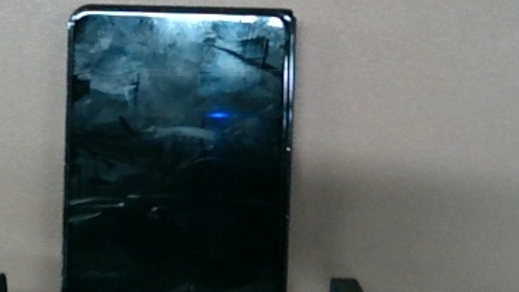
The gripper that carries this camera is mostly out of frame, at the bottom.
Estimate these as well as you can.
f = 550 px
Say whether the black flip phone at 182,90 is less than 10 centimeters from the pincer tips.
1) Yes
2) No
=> 1) Yes
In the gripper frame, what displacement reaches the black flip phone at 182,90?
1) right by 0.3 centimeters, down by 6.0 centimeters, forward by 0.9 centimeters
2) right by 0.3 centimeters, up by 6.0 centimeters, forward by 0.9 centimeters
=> 2) right by 0.3 centimeters, up by 6.0 centimeters, forward by 0.9 centimeters
